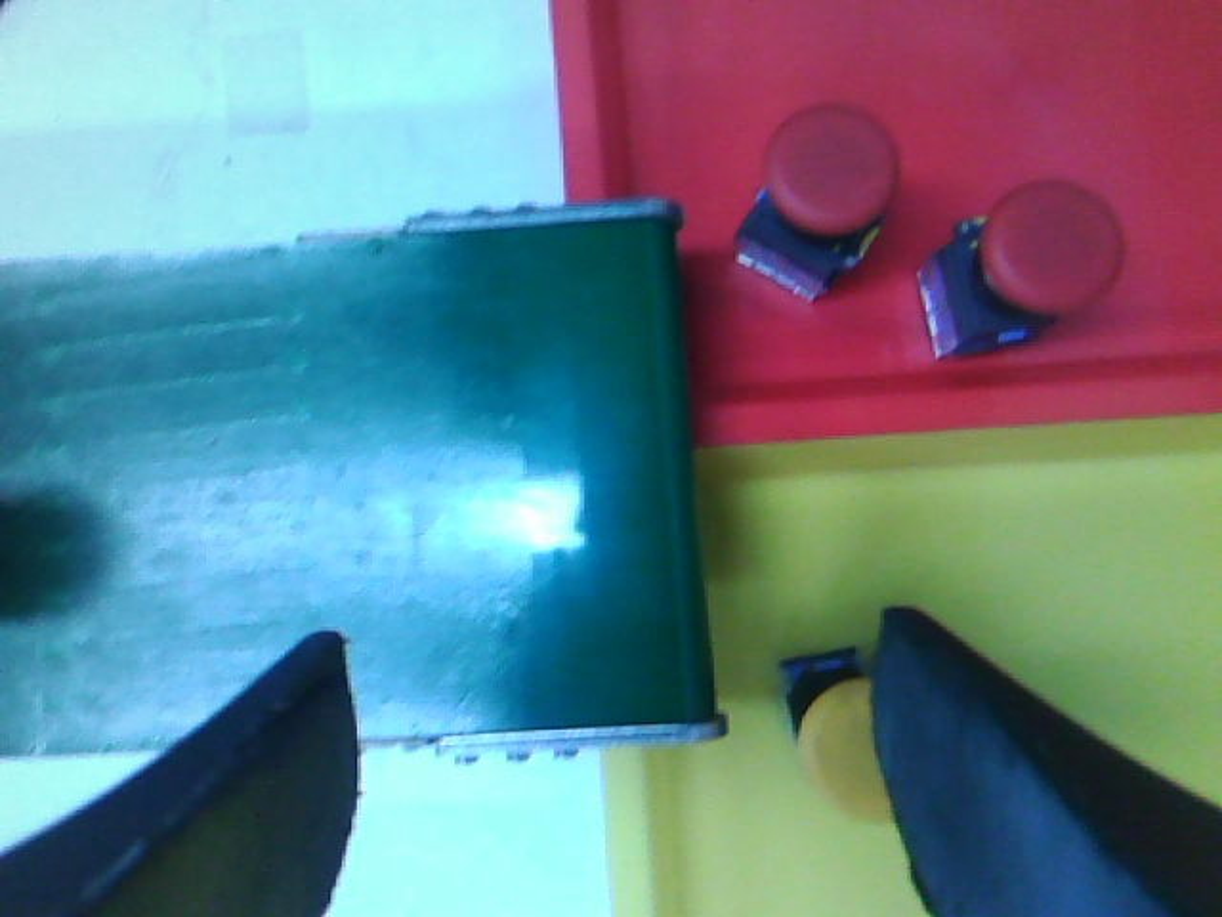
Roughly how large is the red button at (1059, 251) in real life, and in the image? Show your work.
Actual span ≈ 3.8 cm
Endpoints: (989, 216), (1113, 278)
Span in the image = √((1113 - 989)² + (278 - 216)²) = 139 px
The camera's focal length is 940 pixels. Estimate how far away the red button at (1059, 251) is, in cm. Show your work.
Distance from the camera = focal length · actual span / span in the image = 940 · 3.8 / 139 = 25.7 cm
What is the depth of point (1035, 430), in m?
0.31
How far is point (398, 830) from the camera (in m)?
0.33
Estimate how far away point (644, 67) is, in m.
0.35
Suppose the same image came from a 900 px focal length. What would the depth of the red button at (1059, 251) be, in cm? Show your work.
Distance from the camera = focal length · actual span / span in the image = 900 · 3.8 / 139 = 24.6 cm
